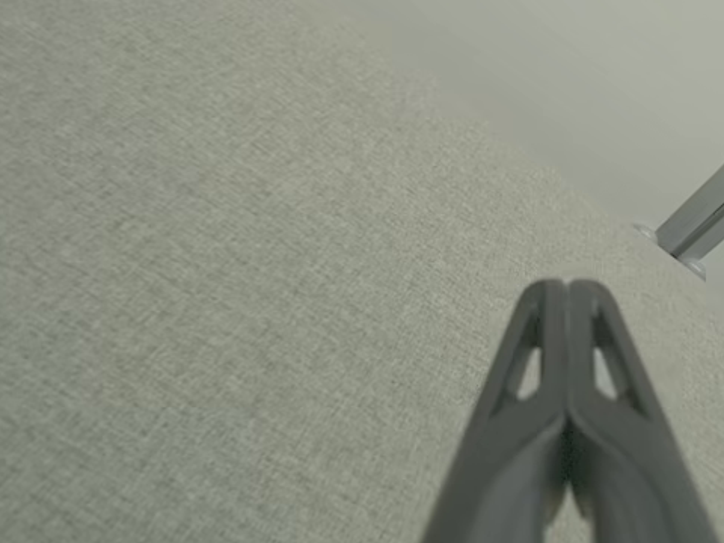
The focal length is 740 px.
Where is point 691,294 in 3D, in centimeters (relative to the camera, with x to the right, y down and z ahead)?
(18.0, 1.4, 38.5)

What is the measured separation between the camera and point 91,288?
225mm

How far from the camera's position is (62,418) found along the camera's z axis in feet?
0.648

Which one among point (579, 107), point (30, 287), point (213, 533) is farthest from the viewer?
point (579, 107)

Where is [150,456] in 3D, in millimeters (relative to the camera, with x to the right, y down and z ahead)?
(-49, 44, 199)

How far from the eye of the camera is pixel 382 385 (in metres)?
0.243

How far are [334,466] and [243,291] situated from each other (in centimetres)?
6.2

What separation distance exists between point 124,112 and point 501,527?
0.242 m

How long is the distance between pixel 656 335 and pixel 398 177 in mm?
141

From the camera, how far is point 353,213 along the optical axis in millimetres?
295

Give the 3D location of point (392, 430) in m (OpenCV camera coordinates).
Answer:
(0.010, 0.048, 0.232)

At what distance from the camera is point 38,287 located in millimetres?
220

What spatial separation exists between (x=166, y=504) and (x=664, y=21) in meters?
0.595

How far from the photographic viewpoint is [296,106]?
0.331 m

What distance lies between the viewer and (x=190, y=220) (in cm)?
25.7

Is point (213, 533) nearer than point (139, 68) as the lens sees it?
Yes

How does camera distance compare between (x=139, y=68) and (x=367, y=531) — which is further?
(x=139, y=68)

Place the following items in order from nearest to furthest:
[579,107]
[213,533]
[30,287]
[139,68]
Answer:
[213,533], [30,287], [139,68], [579,107]

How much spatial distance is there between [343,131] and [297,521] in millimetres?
182

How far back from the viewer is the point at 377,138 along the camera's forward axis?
34.5 centimetres

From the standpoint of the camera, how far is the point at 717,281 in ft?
2.418

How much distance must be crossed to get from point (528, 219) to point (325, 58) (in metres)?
0.126
